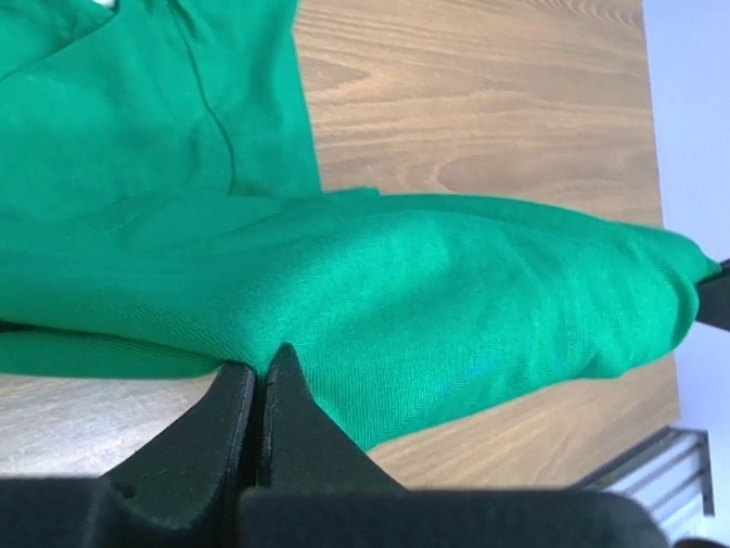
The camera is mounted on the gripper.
sensor-to-spot at pixel (686, 442) distance (inches) = 30.3
more remote of the spot at pixel (310, 103) and the spot at pixel (43, 100) = spot at pixel (310, 103)
lens-to-spot at pixel (602, 272) distance (inches) = 9.5
Euclidean distance the spot at pixel (310, 103) to the spot at pixel (43, 100) (inches) = 6.4
depth at the spot at pixel (2, 260) (inches) = 9.3
depth to the spot at pixel (561, 302) (inches) = 8.7
the spot at pixel (298, 187) observed depth (inches) = 15.0
